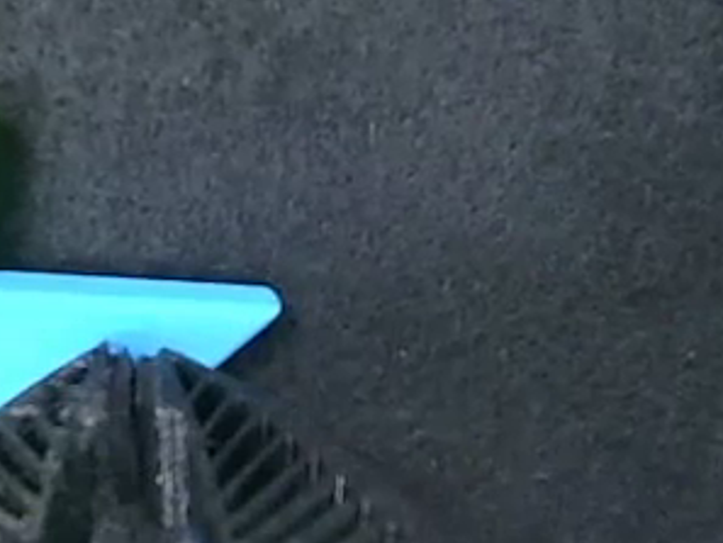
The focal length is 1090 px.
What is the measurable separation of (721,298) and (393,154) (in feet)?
0.146

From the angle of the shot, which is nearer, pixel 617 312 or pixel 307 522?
pixel 307 522

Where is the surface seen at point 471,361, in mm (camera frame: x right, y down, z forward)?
(13, 11, 137)

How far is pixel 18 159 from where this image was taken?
0.125 meters

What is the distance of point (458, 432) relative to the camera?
0.451 ft

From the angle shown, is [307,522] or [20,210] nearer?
[307,522]

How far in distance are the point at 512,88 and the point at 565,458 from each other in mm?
46

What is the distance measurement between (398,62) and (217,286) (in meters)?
0.034

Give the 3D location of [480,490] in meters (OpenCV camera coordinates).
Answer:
(0.015, 0.027, 0.139)

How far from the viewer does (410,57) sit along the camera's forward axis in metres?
0.131

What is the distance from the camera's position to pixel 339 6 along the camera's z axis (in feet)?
0.422

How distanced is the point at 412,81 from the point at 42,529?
2.63 inches

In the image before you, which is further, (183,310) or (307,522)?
(183,310)

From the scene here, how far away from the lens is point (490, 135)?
13.3 cm

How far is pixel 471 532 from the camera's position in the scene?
0.139m

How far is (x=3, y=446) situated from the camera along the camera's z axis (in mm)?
106

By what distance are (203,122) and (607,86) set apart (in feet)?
0.159

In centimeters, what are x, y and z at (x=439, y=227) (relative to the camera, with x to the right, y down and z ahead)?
(0.9, -0.5, 13.4)

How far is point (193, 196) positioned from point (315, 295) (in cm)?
1.9

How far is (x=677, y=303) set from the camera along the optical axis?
13.9 cm

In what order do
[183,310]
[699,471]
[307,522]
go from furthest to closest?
[699,471] → [183,310] → [307,522]

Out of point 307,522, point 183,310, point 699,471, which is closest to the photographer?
point 307,522

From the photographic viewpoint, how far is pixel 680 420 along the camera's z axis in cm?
14.1
